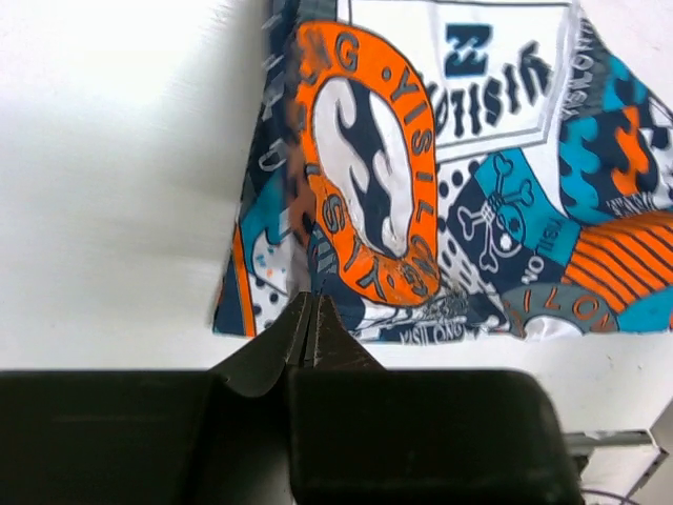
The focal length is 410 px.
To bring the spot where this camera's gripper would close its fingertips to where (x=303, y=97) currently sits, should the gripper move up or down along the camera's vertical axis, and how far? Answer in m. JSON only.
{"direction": "up", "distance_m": 0.115}

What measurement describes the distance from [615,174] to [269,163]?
0.288 meters

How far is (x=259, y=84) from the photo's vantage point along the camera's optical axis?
0.285 meters

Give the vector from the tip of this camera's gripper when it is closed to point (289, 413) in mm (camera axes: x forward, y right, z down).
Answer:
(-106, 1, 0)

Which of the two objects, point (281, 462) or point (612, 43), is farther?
point (612, 43)

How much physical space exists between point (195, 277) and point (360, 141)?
169mm

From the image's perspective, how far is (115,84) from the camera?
0.259 meters

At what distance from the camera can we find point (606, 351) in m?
0.568

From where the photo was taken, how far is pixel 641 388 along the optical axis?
647 mm

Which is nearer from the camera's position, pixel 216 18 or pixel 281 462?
pixel 281 462

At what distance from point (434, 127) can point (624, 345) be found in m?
0.492

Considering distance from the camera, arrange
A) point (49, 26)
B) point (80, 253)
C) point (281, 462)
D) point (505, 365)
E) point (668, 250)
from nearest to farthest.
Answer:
point (281, 462) < point (49, 26) < point (80, 253) < point (668, 250) < point (505, 365)

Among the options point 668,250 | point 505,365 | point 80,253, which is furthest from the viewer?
point 505,365

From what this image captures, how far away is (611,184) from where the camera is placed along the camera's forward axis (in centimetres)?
34.4

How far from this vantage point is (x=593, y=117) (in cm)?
33.1

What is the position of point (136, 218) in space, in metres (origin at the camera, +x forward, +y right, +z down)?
(0.299, -0.140, -0.028)

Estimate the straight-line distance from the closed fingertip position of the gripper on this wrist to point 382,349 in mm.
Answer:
297

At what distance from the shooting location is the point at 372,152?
28.2cm

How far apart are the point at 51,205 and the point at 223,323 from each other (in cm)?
15.2

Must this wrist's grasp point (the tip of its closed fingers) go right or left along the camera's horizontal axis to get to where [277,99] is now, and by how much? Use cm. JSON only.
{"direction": "left", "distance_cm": 2.9}

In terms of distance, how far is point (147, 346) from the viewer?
1.139ft

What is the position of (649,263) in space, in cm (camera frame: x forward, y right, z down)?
(33.7, 26.5, 0.6)

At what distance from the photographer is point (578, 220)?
0.343 meters

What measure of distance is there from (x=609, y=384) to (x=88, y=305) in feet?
2.263

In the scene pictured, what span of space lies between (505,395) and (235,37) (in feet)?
0.957

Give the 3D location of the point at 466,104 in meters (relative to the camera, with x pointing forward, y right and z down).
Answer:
(0.296, 0.099, -0.109)

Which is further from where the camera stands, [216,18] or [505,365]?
[505,365]
